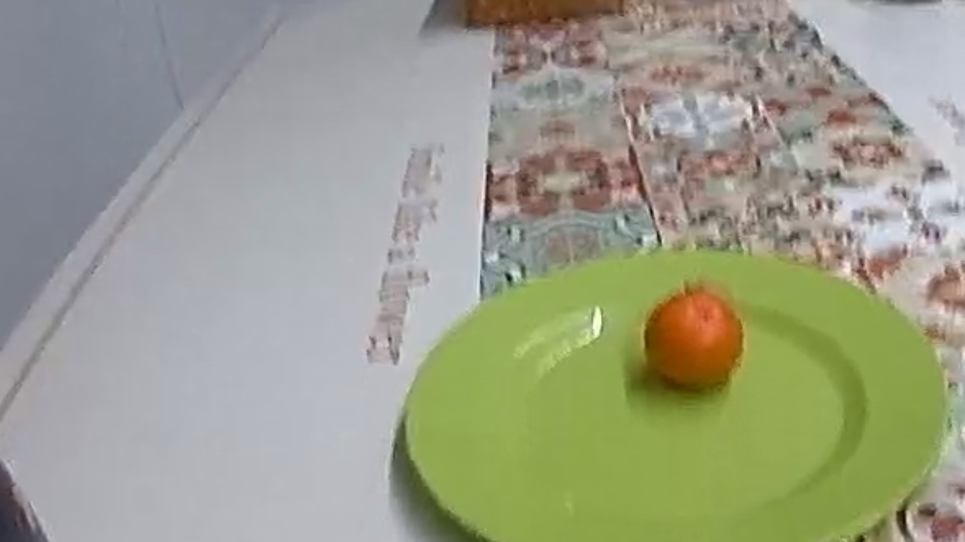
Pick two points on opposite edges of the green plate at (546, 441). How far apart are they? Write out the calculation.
Physical span ~ 21.3 cm
Edge pixels: (405, 417), (944, 417)
Span in the image = 944 - 405 = 539 px
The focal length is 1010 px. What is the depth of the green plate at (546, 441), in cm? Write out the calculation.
Distance = focal length * physical span / span in the image = 1010 * 21.3 / 539 = 39.9 cm
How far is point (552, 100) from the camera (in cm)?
75.3
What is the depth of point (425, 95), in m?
0.80
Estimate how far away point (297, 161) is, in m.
0.72
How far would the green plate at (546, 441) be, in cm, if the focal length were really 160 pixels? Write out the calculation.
Distance = focal length * physical span / span in the image = 160 * 21.3 / 539 = 6.3 cm
